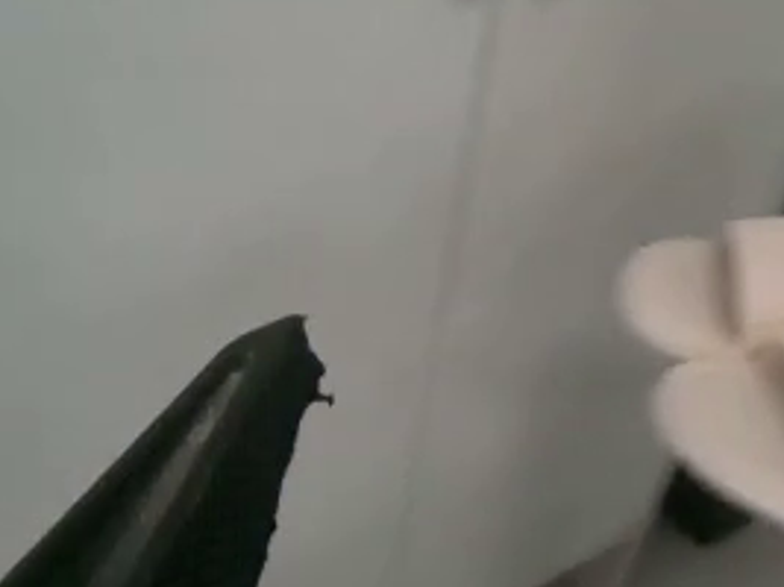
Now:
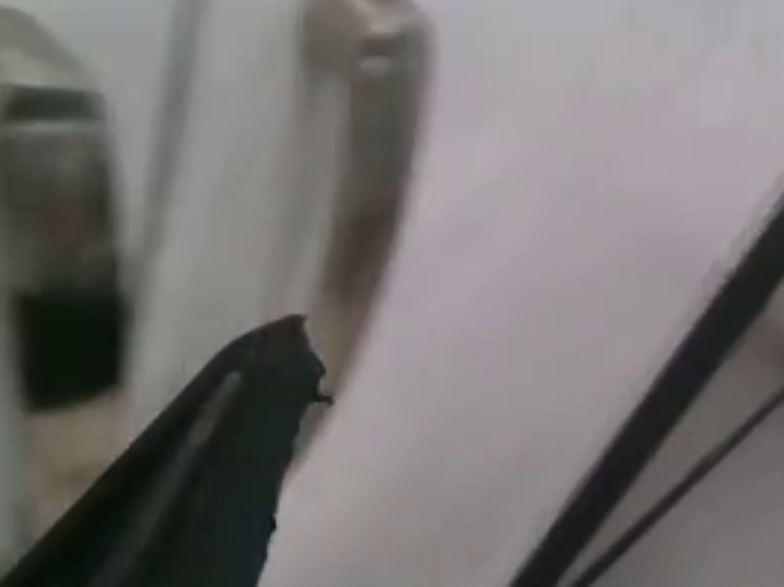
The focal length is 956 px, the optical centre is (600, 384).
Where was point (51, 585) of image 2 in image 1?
on the gripper
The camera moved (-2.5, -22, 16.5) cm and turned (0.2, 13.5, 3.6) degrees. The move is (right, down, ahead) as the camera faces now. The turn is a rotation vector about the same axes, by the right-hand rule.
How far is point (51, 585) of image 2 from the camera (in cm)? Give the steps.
Same point in image 1: it moves with the camera, so can't triangulate
Depth ≈ 8.1 cm
